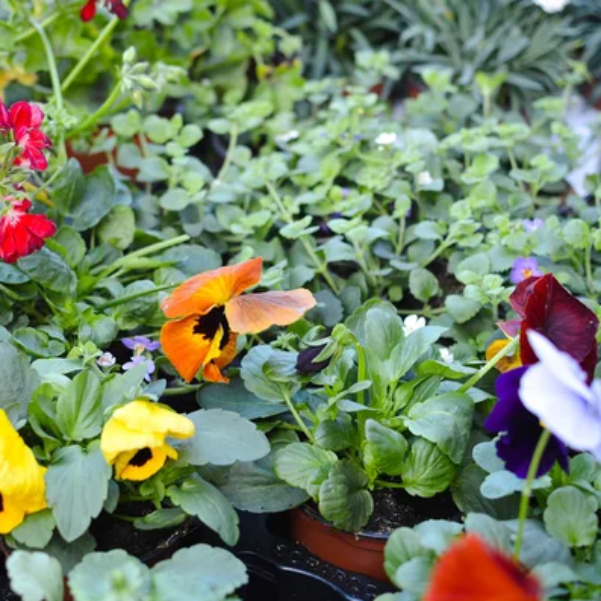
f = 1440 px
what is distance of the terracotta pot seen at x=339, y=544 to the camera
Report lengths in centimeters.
67.1
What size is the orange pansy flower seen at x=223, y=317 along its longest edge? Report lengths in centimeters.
7.2
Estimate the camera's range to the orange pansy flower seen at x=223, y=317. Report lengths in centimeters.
68.7
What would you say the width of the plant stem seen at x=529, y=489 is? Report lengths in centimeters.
0.3
